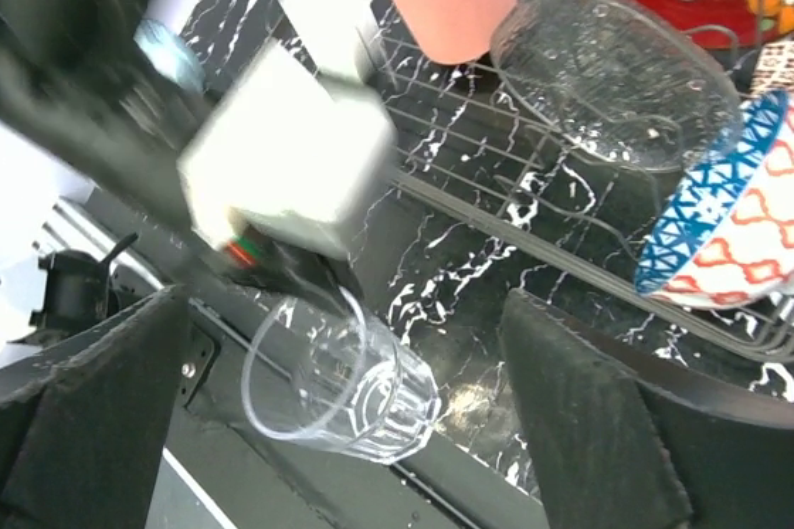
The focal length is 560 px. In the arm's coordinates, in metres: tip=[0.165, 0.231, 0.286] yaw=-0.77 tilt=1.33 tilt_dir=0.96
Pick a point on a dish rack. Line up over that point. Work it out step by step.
Dish rack: at (461, 111)
Where the gripper would land: (571, 399)
Error right in the image: about -0.050 m
Error up in the image: about 0.237 m
Image right, in the arm's axes = (cos(yaw), sin(yaw)) = (cos(-0.77), sin(-0.77)) = (0.718, -0.696)
Image up, in the arm's axes = (-sin(yaw), cos(yaw)) = (0.696, 0.718)
Move = error right * image right + error up * image up = -0.050 * (0.718, -0.696) + 0.237 * (0.696, 0.718) = (0.129, 0.205) m
Target = tip + move = (0.165, 0.231) + (0.129, 0.205) = (0.294, 0.436) m
Distance to move = sqrt(0.129^2 + 0.205^2) = 0.242 m
Lined up before moving (within 0.02 m)? 0.242 >= 0.02, so no
